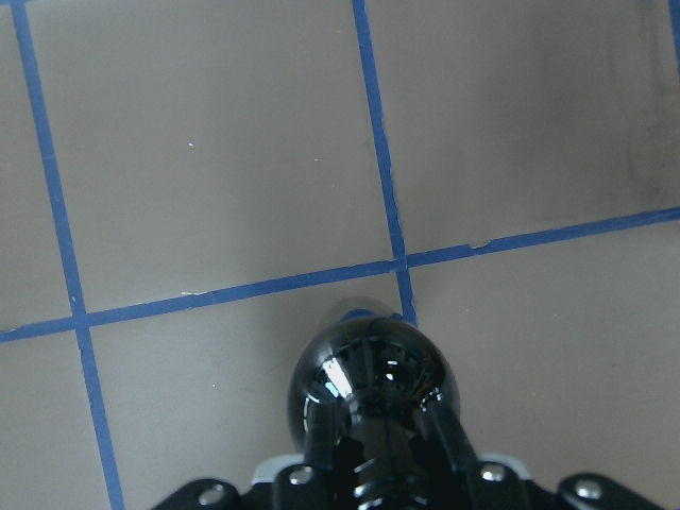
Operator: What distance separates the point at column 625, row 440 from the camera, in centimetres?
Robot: 38.7cm
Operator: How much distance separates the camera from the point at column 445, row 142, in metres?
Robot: 0.372m
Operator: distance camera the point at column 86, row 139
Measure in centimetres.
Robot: 35.9cm
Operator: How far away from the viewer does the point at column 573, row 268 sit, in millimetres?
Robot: 380mm
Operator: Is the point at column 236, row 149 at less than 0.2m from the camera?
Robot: no
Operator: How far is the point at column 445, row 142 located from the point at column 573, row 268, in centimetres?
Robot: 13.9cm
